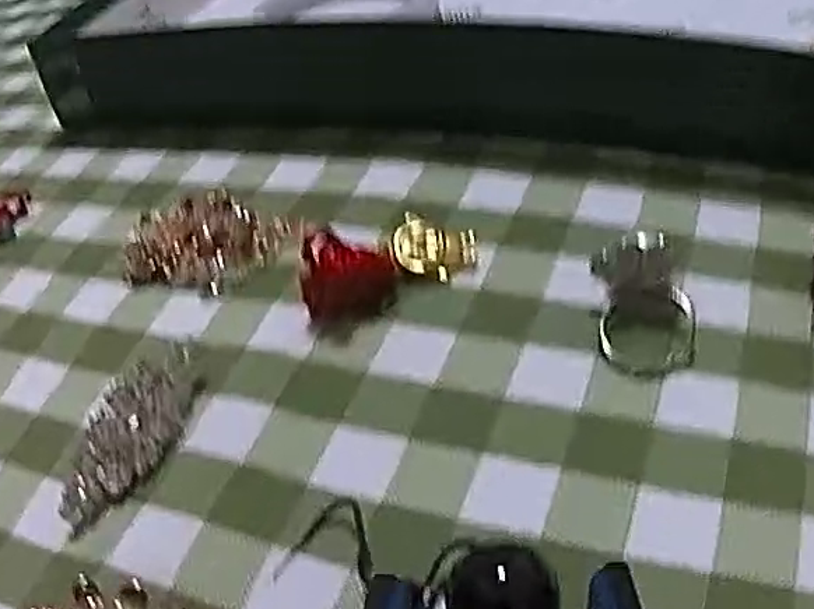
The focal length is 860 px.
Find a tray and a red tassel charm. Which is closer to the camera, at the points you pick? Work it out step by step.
Tray: pixel (665, 9), depth: about 27.6 cm
Red tassel charm: pixel (347, 280), depth: about 17.1 cm
Compare the depths: 17.1 < 27.6
Closer to the camera: red tassel charm
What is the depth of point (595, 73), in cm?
19.8
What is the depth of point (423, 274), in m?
0.18
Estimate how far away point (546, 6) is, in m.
0.28
